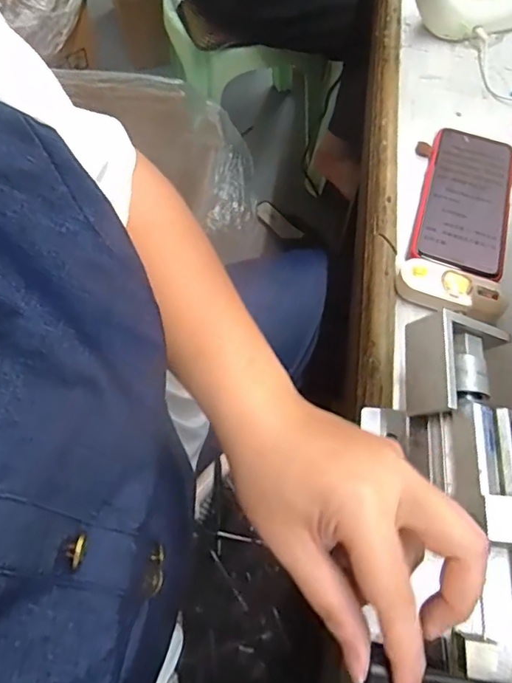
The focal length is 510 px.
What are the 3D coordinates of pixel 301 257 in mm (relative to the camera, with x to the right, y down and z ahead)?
(58, -112, 612)

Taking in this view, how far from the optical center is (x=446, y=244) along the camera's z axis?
16.53 inches

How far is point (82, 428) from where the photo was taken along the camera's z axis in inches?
9.61

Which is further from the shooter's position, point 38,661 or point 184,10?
point 184,10

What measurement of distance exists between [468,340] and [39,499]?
0.813 ft

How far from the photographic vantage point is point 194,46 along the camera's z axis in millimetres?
934

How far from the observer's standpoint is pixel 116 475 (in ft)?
0.855

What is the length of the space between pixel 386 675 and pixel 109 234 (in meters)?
0.245

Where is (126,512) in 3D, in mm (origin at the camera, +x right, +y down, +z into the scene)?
(-57, 71, 262)

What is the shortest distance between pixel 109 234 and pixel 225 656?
1.286 feet

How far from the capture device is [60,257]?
0.253 m

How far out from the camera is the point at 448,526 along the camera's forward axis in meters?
0.241

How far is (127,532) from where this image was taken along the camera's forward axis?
261mm

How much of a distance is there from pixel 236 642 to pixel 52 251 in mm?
393

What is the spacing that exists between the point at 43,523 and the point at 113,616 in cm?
5.5

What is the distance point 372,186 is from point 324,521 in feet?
1.084

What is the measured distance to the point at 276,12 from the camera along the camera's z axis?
0.803 meters

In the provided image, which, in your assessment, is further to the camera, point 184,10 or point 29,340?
point 184,10

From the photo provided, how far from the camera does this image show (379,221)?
441 mm

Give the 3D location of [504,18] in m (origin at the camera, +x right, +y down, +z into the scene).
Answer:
(0.291, -0.379, 0.516)
